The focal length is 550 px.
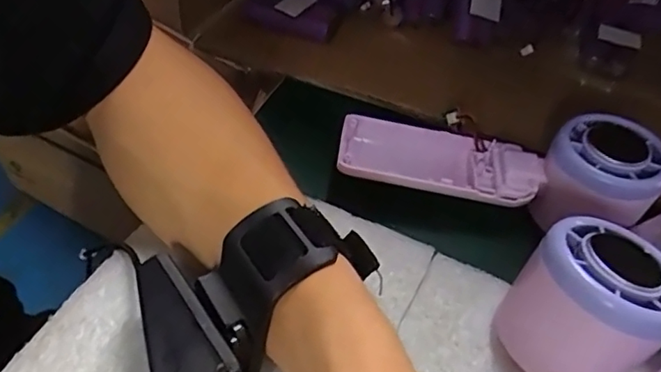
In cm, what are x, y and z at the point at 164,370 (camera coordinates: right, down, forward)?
(-5.9, 6.5, 19.3)

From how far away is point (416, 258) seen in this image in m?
0.28

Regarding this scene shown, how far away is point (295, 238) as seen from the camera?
20.3 cm

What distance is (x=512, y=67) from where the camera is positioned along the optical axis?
16.30 inches

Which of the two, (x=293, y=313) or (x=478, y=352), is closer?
(x=293, y=313)

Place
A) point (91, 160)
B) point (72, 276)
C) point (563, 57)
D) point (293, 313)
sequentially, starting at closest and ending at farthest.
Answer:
point (293, 313)
point (563, 57)
point (91, 160)
point (72, 276)

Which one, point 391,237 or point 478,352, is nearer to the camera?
point 478,352

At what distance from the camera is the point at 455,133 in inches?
12.81

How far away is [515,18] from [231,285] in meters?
0.33

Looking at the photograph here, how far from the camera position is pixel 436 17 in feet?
1.38

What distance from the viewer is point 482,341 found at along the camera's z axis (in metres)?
0.25

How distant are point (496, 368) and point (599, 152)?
0.393 ft

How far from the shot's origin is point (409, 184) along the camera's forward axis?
0.980 ft

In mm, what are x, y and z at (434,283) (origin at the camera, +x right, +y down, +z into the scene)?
(51, 48, 276)

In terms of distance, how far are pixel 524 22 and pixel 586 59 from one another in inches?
2.10

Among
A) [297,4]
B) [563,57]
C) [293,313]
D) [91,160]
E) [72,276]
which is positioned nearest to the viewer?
[293,313]

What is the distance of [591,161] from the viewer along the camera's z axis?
28.3cm

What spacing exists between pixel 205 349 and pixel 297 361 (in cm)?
3.2

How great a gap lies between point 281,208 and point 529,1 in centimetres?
30.6

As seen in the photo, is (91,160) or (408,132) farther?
(91,160)

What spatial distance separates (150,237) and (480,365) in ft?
0.54

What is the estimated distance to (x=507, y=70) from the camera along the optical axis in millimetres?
411

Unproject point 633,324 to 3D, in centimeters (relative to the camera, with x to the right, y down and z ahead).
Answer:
(10.9, 5.0, 20.7)
